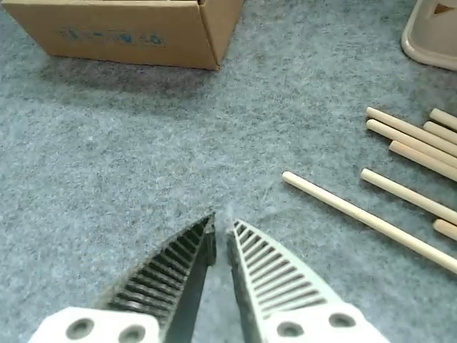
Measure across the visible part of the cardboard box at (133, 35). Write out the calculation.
Real size ≈ 14.5 cm
Endpoints: (28, 35), (232, 35)
Size in pixels = 232 - 28 = 204 px
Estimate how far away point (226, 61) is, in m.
0.22
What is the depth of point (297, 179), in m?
0.17
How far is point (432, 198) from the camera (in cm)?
16.0
